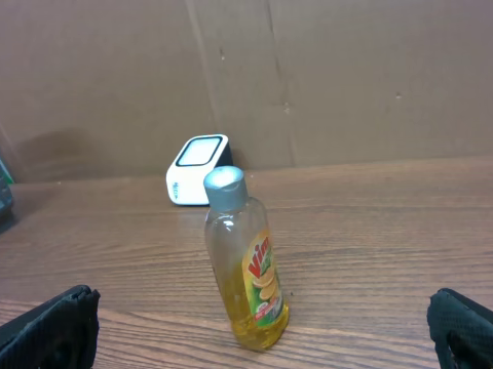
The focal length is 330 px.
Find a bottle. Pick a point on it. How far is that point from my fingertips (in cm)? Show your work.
Where the fingertips would meet: at (270, 305), depth ≈ 9.5 cm
Bottle: at (238, 242), depth ≈ 25.4 cm
Forward = object depth - fingertip depth = 25.4 - 9.5 = 15.9 cm
Right of the fingertips ≈ -2.5 cm
Down from the fingertips ≈ 1.1 cm
Straight-line distance = √(forward² + right² + down²) = √(15.9² + (-2.5)² + 1.1²) = 16.1 cm
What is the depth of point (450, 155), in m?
0.565
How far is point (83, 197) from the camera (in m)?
0.708
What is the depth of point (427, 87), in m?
0.529
